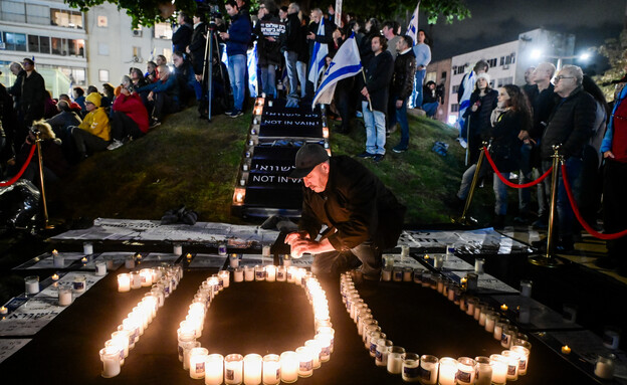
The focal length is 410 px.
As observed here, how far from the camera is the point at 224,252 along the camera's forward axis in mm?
5023

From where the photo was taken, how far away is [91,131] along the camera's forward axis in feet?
29.3

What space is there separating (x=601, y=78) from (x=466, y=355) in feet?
76.5

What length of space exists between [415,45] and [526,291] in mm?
9027

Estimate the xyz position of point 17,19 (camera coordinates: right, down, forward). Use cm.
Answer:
(-2367, -1382, 3269)

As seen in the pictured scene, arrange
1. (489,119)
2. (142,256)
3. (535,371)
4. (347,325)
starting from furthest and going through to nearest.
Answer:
(489,119), (142,256), (347,325), (535,371)

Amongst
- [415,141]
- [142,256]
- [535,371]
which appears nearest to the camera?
[535,371]

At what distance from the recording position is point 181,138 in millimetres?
9133

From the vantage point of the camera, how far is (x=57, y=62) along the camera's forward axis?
3341 cm

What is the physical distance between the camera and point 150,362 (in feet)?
8.66

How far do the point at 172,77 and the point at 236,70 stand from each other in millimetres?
1957

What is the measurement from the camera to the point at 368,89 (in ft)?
27.5

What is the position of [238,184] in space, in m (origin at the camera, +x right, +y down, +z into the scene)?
(-1.40, -0.15, 7.65)

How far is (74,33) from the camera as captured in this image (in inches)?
1330

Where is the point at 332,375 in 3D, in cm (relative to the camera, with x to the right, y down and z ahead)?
(12, 115, 257)

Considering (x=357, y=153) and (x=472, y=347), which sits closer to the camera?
(x=472, y=347)

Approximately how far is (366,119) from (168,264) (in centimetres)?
557

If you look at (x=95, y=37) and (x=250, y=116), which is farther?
(x=95, y=37)

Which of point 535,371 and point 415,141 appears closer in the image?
point 535,371

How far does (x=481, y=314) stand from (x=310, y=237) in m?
1.68

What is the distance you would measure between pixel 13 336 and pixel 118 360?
103 cm

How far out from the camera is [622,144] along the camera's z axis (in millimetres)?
4941

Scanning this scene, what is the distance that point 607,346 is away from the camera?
3.01 meters
